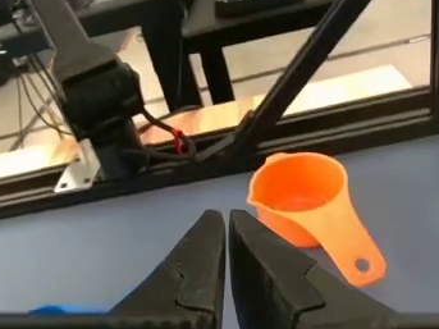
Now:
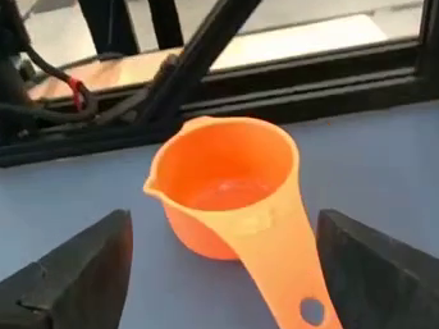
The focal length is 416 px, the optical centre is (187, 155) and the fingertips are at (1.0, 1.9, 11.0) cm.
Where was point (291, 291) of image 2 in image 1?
[349, 255]
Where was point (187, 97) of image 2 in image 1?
[262, 138]
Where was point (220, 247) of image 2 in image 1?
[302, 235]
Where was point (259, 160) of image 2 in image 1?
[319, 180]
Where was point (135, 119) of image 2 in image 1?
[224, 156]
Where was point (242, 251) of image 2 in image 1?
[317, 235]
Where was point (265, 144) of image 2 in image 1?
[323, 169]
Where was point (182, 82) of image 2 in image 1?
[260, 129]
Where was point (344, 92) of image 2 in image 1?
[379, 130]
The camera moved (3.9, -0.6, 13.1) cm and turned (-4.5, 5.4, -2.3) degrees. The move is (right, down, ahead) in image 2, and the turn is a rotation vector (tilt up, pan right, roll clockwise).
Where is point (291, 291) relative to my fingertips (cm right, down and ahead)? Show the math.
Same point in image 1: (349, 255)
Lens distortion: small
Without the rotation = (349, 255) rotated by (4.5, -5.4, 2.3) degrees = (300, 224)
Shift in y = 224 − 291 = -67 px
Pixels from centre = 224 − 155 = 69 px
Depth = (focal length × move down − pixels from centre × move ahead) / shift = (416 × (-0.6) − 69 × 13.1) / (-67) = (-249.6 − 903.9) / (-67) = -1153.5 / (-67) = 17.2 cm
Right of the camera = (x − centre x) × depth / focal length = (291 − 187) × 17.2 / 416 = 4.3 cm
Down from the camera = (y − centre y) × depth / focal length = (291 − 155) × 17.2 / 416 = 5.6 cm
Offset = (right, down, depth) − fingertips = (4.3, 5.6, 17.2) − (1.0, 1.9, 11.0) = (3.3, 3.7, 6.2) cm
Would the fingertips close on that exact spot? no
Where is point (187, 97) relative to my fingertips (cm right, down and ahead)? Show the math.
Same point in image 1: (262, 138)
Lens distortion: small
Without the rotation = (262, 138) rotated by (4.5, -5.4, 2.3) degrees = (224, 108)
Shift in x = 224 − 187 = 37 px
Pixels from centre = 224 − 187 = 37 px
Depth = (focal length × move right − pixels from centre × move ahead) / shift = (416 × 3.9 − 37 × 13.1) / 37 = (1622.4 − 484.7) / 37 = 1137.7 / 37 = 30.7 cm
Right of the camera = (x − centre x) × depth / focal length = (187 − 187) × 30.7 / 416 = 0.0 cm
Down from the camera = (y − centre y) × depth / focal length = (97 − 155) × 30.7 / 416 = -4.3 cm
Offset = (right, down, depth) − fingertips = (0.0, -4.3, 30.7) − (1.0, 1.9, 11.0) = (-1.0, -6.2, 19.7) cm
Would the fingertips close on that exact spot? no
